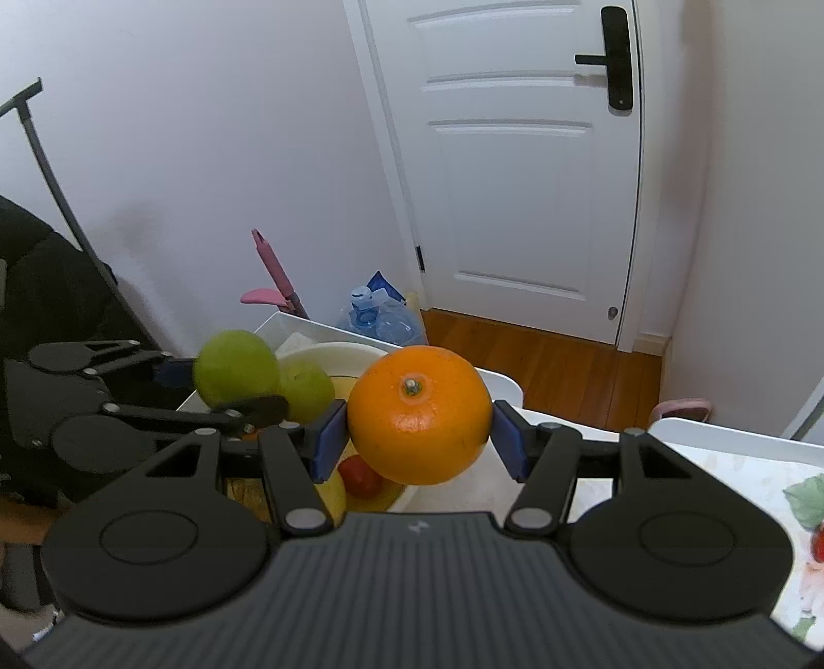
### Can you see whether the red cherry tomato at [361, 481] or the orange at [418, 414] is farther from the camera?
the red cherry tomato

